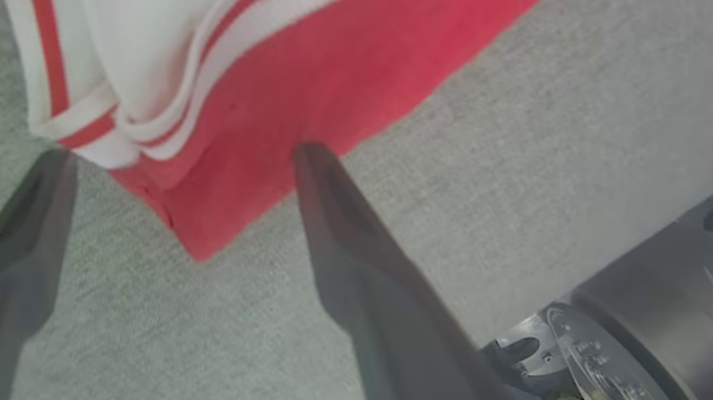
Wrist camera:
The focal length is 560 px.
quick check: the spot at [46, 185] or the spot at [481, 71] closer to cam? The spot at [46, 185]
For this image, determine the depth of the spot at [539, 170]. Roughly 167 mm
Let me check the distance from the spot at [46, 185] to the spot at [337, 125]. Roughly 67 mm
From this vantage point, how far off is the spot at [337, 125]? Roughly 129 mm
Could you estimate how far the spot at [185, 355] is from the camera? Roughly 148 mm
